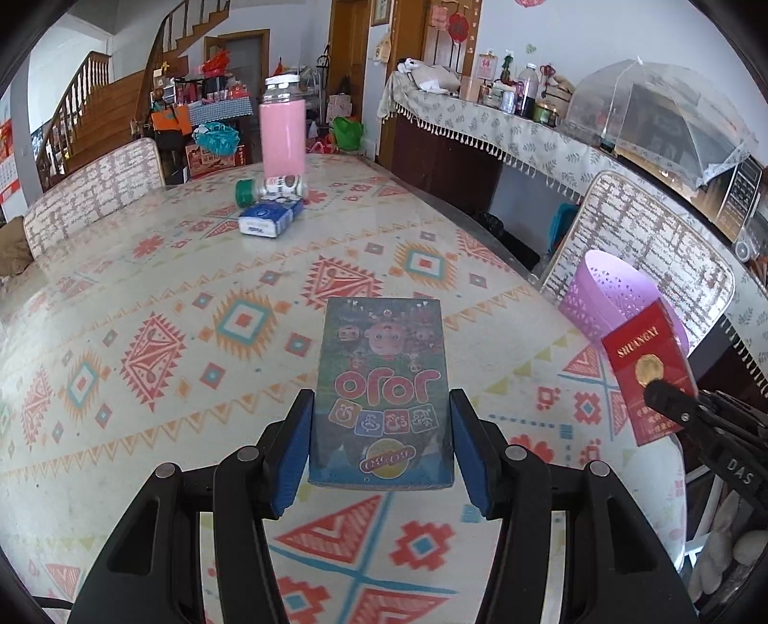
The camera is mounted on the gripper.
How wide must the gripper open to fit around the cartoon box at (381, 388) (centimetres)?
Somewhere near 5.3 cm.
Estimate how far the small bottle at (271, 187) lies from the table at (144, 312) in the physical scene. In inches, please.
Close to 9.0 in.
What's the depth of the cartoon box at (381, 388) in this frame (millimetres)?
Around 114 mm.
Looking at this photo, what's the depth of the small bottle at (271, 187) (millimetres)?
Its depth is about 350 mm.
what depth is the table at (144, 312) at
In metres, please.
0.226 m from the camera.
